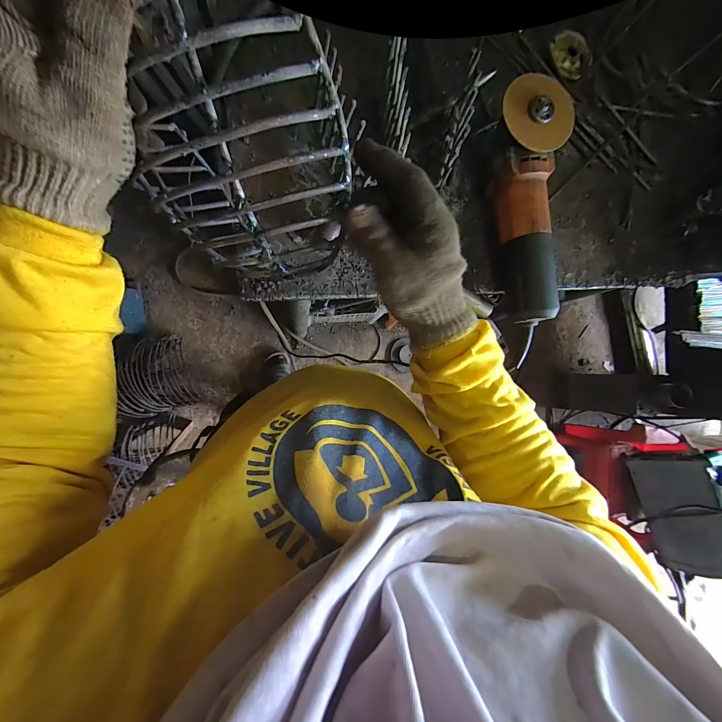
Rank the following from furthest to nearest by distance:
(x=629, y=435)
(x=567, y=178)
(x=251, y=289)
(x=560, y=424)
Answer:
(x=560, y=424) > (x=629, y=435) > (x=567, y=178) > (x=251, y=289)

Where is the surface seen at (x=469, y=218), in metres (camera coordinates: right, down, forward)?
(0.152, -0.199, 0.445)

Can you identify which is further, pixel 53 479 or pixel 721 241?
pixel 721 241

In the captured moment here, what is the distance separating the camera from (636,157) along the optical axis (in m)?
0.487

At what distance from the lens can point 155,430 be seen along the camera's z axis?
111.4cm

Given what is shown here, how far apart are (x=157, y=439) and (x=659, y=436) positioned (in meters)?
1.779

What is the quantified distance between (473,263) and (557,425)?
1322mm

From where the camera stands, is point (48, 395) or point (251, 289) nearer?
point (48, 395)

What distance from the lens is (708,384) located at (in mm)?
1115

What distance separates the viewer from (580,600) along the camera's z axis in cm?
16.6

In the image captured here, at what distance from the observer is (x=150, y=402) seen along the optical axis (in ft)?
3.538

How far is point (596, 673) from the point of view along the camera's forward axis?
131 millimetres

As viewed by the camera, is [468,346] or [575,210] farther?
[575,210]

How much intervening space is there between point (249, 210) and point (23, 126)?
0.110 metres

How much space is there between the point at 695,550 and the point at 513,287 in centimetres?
127.8

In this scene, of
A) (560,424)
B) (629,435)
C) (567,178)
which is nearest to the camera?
(567,178)

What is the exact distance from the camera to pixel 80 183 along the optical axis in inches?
7.42

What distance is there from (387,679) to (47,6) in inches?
12.28

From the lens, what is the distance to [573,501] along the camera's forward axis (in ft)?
0.860

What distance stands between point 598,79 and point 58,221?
684 mm

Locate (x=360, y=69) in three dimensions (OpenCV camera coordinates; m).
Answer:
(0.000, -0.381, 0.417)

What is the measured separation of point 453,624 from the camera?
14.8 cm

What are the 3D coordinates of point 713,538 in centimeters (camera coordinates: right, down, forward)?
(109.1, 55.0, 98.8)
